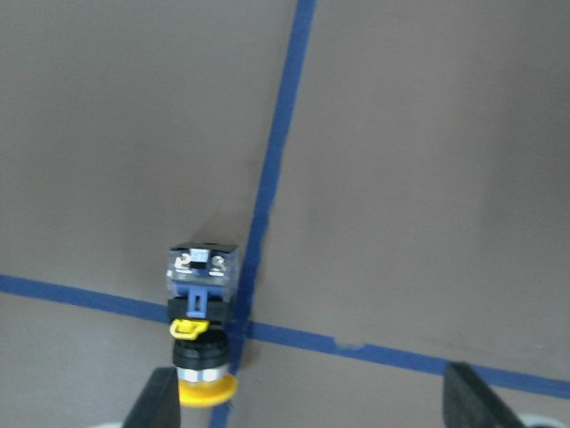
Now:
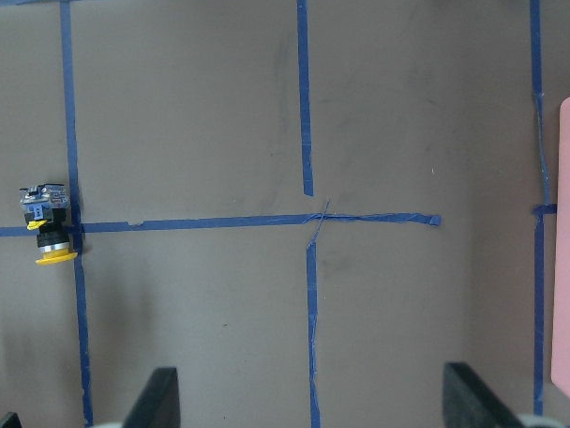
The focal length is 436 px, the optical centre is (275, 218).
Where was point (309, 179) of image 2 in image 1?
out of view
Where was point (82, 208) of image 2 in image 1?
[258, 293]
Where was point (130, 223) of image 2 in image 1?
[339, 343]
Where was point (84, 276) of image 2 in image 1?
[231, 415]
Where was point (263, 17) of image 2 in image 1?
out of view
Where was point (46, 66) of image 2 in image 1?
[258, 16]
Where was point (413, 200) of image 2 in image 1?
out of view
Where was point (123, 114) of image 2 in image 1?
[380, 141]
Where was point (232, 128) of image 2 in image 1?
out of view
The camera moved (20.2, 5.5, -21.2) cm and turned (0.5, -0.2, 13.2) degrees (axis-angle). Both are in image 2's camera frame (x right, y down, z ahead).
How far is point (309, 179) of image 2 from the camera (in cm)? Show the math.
In image 1: out of view, so can't triangulate
Depth by eye ≈ 44.7 cm
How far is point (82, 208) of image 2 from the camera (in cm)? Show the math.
In image 1: (258, 293)
Lens distortion: small
Corrected for the turn = (258, 293) rotated by (-0.5, 0.2, -13.2) degrees = (278, 299)
Parallax in x = 278 − 82 = 196 px
Pixels from centre = 278 − 275 = 3 px
Depth = (focal length × move right − pixels from centre × move ahead) ÷ parallax = (436 × 20.2 − 3 × (-21.2)) ÷ 196 = (8807.2 − (-63.6)) ÷ 196 = 8870.8 ÷ 196 = 45.3 cm
